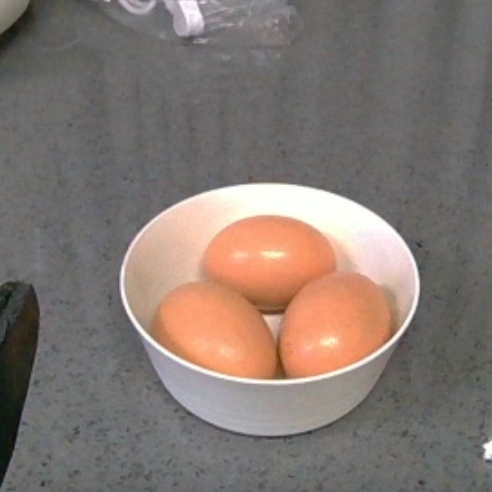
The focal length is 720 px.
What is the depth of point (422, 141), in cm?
47.9
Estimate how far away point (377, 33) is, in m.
0.654
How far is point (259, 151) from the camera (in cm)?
46.5
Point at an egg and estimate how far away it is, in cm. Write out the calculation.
Position in the image: (337, 321)
Edge pixels: (279, 337), (389, 305)
Span in pixels = √((389 − 279)² + (337 − 305)²) = 115 px
True span ≈ 4.4 cm
Depth = focal length × true span ÷ span in pixels = 720 × 4.4 ÷ 115 = 27.5 cm
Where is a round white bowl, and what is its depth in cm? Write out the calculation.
Position in the image: (163, 255)
Edge pixels: (152, 363), (401, 239)
Span in pixels = √((401 − 152)² + (363 − 239)²) = 278 px
True span ≈ 11.5 cm
Depth = focal length × true span ÷ span in pixels = 720 × 11.5 ÷ 278 = 29.8 cm
